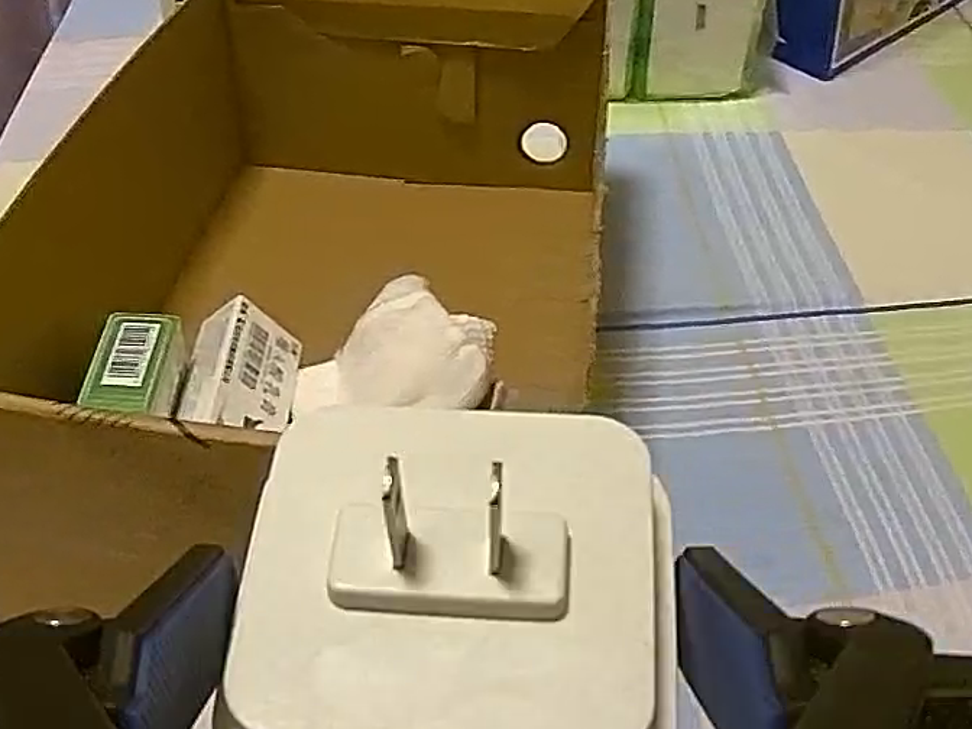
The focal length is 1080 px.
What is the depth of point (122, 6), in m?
0.806
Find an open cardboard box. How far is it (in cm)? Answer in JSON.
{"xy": [141, 441], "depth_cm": 29.1}
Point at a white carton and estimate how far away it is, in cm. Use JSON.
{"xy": [239, 379], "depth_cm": 43.6}
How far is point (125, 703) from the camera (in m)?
0.100
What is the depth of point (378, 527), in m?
0.134
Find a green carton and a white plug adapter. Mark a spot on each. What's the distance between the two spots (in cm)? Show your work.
Green carton: at (133, 363), depth ≈ 41.3 cm
White plug adapter: at (450, 602), depth ≈ 12.7 cm
Difference across the image ≈ 12.8 cm
Depth difference = 41.3 − 12.7 = 28.6 cm
Total distance = √(difference across the image² + depth difference²) = √(12.8² + 28.6²) = 31.3 cm
